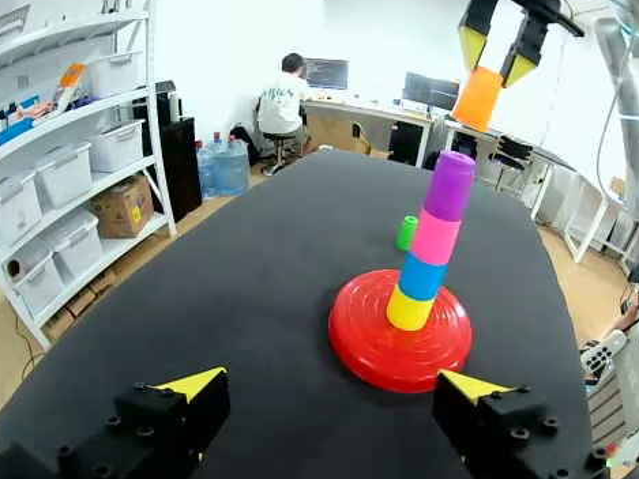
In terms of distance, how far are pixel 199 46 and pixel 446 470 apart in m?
2.844

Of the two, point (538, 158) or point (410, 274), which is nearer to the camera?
point (410, 274)

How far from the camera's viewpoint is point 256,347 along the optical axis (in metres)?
0.289

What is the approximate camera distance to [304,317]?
1.085 ft

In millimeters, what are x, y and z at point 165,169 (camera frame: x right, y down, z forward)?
(-1032, -493, 1700)

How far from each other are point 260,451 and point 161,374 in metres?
0.133

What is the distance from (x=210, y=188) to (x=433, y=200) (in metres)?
2.331

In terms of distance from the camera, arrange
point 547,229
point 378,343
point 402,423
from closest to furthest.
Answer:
1. point 402,423
2. point 378,343
3. point 547,229

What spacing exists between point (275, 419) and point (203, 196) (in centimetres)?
229.2

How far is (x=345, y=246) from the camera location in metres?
0.460

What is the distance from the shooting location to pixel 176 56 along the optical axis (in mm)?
1765

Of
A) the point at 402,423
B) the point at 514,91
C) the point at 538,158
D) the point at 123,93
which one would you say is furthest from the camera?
the point at 514,91

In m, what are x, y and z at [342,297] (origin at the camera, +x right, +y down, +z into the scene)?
(0.027, 0.067, 0.329)

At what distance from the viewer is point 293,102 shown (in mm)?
2317

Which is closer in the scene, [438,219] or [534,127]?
[438,219]

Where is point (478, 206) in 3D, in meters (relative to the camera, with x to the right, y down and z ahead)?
(0.416, -0.097, 0.670)

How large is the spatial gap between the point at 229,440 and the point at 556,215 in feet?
11.814

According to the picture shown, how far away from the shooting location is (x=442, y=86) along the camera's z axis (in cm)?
258.1

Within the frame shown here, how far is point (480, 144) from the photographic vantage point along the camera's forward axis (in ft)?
8.618

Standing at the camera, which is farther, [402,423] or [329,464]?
[402,423]

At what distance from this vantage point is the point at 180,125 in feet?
5.597

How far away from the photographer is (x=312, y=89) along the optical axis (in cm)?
294.5

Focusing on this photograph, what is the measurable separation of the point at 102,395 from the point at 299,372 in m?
0.222
